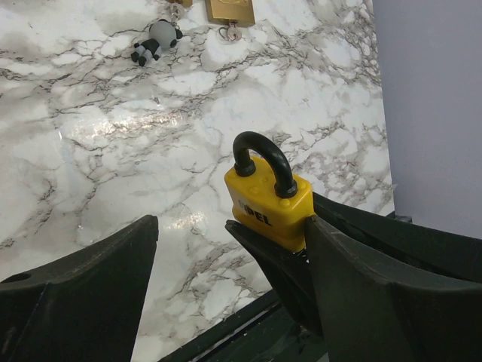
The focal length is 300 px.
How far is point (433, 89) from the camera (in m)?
0.573
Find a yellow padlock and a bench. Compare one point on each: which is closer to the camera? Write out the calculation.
Yellow padlock: pixel (270, 205), depth ≈ 14.0 cm
Bench: pixel (114, 151), depth ≈ 28.8 cm
Depths: 14.0 < 28.8
Answer: yellow padlock
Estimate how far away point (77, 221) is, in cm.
26.9
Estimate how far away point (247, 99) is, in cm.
38.8
